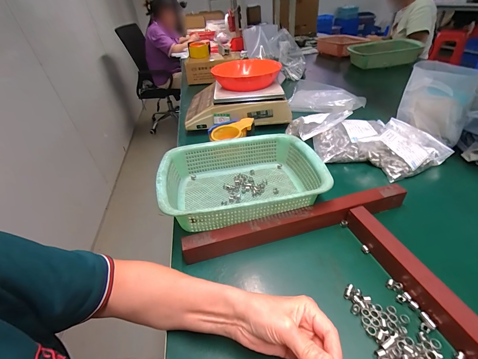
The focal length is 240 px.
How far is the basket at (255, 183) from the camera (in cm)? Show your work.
Edge pixels: (156, 193), (328, 169)
Actual size: about 34.0 cm
Apparent size = sqrt((328 - 156)^2 + (193 - 169)^2) = 174 px
Distance = focal length * actual size / apparent size = 240 * 34.0 / 174 = 46.9 cm
